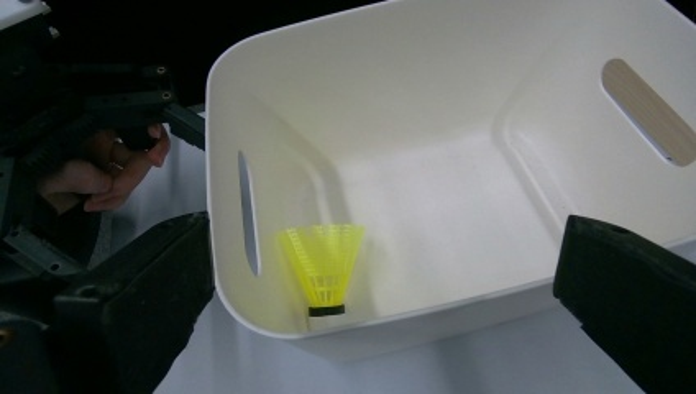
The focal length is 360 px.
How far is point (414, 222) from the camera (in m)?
0.301
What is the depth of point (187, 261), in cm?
7.9
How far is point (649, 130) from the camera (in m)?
0.217
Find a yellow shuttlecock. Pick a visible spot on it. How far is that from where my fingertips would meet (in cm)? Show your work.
Where the fingertips would meet: pixel (375, 224), depth ≈ 11.2 cm
Yellow shuttlecock: pixel (322, 263), depth ≈ 24.2 cm
Forward = object depth - fingertip depth = 24.2 - 11.2 = 13.0 cm
Right of the fingertips ≈ -2.5 cm
Down from the fingertips ≈ 3.6 cm
Distance = sqrt(forward^2 + right^2 + down^2) = sqrt(13.0^2 + (-2.5)^2 + 3.6^2) = 13.7 cm
